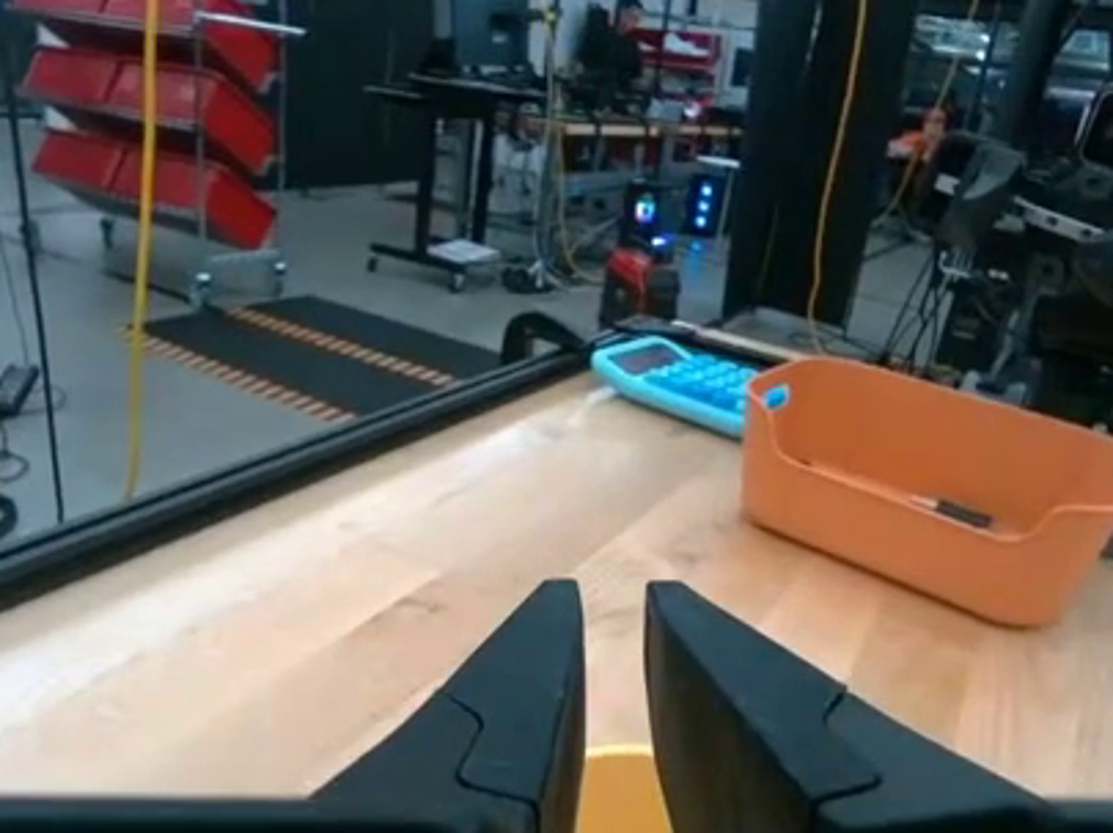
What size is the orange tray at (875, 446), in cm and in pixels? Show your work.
Physical span ≈ 18.4 cm
Opposite edges: (746, 438), (1102, 543)
Span in the image = √((1102 − 746)² + (543 − 438)²) = 371 px
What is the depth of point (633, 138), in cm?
494.4
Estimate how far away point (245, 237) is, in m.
3.768
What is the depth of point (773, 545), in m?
0.510
